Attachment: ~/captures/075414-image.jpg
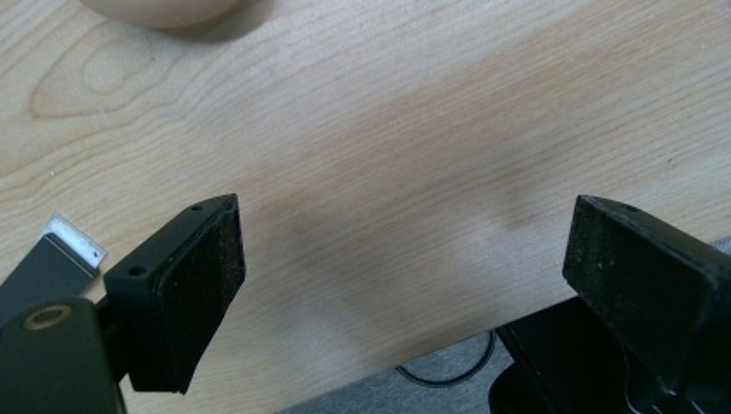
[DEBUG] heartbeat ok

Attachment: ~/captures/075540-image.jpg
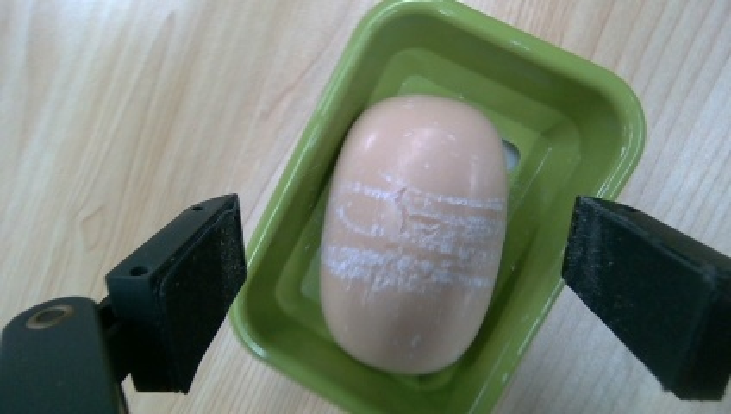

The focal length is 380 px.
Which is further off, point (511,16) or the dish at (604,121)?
Point (511,16).
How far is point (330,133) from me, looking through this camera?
11.8 cm.
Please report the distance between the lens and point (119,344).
6.2 cm.
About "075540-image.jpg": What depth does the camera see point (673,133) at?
13.2 cm.
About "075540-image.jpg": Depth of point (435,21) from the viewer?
10.9 cm.
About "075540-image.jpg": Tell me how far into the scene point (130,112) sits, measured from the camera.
16.2 cm.
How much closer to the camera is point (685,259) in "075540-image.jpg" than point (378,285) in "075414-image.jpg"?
6.2 cm.
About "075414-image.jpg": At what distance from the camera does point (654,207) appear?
11.3 cm.
